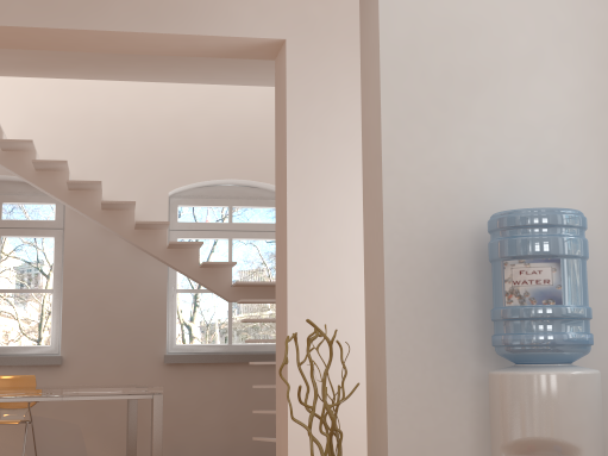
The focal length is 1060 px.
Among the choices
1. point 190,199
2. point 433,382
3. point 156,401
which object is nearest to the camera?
point 433,382

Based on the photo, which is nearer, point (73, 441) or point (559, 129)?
point (559, 129)

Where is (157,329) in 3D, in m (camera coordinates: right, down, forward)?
(-1.42, 0.98, 10.33)

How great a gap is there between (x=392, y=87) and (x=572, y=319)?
118cm

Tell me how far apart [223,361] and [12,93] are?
3.33 metres

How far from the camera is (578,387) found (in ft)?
12.4

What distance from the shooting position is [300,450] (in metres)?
6.48

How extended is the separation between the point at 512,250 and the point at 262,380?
6798 millimetres

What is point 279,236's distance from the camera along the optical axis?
6.96 m

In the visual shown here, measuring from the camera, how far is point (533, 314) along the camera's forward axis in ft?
12.6

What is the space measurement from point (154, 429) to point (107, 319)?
7.19ft

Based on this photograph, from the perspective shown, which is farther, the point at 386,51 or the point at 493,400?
the point at 386,51

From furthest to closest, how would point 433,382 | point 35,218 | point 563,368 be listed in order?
point 35,218
point 433,382
point 563,368

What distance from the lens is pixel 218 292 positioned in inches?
386

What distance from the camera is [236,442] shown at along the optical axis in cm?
1032

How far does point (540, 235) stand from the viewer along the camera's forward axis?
3.86 metres

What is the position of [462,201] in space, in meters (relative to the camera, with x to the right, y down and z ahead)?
(0.64, -0.11, 4.27)

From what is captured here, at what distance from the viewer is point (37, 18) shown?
652 cm

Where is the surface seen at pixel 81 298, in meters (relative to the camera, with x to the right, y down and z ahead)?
(-2.13, 0.67, 10.24)

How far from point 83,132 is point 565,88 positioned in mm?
6859

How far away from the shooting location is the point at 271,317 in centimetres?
1265

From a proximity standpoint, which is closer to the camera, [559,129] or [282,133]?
[559,129]

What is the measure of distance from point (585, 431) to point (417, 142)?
1300mm
